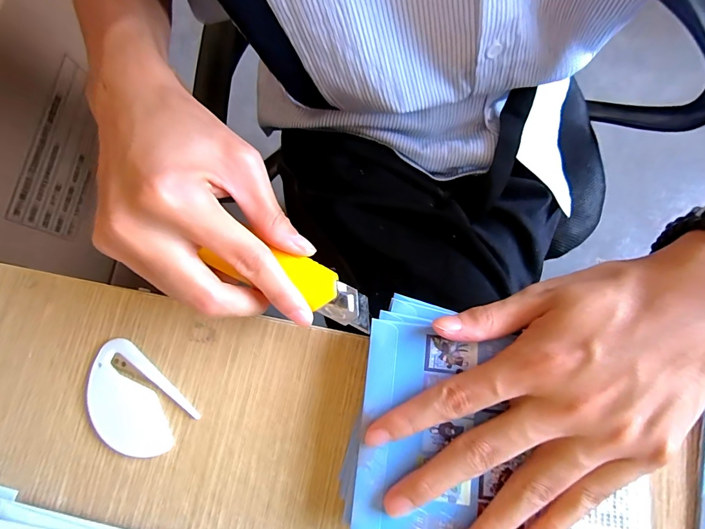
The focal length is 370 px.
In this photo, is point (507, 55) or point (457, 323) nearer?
point (457, 323)

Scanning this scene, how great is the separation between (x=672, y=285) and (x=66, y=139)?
0.700 metres

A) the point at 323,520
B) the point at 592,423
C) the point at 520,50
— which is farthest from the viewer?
the point at 520,50

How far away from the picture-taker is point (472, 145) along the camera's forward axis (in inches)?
14.31

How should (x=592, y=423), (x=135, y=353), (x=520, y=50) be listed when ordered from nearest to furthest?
(x=592, y=423) < (x=135, y=353) < (x=520, y=50)

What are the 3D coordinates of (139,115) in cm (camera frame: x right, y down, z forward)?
(-10.4, -7.2, 17.8)

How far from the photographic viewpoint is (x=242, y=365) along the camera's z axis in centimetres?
22.0

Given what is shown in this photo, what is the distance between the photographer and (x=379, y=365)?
0.196 m

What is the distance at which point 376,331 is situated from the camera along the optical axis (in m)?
0.201

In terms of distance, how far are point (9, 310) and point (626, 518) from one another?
1.206 feet

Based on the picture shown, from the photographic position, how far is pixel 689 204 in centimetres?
97.1

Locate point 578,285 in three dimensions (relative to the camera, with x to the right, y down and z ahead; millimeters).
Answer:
(114, 11, 184)

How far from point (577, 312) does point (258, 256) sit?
0.155 metres

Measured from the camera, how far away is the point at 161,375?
0.221 meters

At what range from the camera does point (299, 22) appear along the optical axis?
0.843 ft

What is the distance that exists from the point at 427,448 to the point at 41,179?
604 mm

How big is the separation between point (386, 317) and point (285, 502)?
0.116 metres

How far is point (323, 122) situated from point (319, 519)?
12.58 inches

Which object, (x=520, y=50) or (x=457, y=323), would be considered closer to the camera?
(x=457, y=323)

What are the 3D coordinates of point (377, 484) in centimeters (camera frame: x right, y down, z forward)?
(1.3, 11.1, 18.4)

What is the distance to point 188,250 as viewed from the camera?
173 millimetres

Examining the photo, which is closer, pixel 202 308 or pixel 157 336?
pixel 202 308

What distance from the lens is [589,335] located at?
0.168 metres
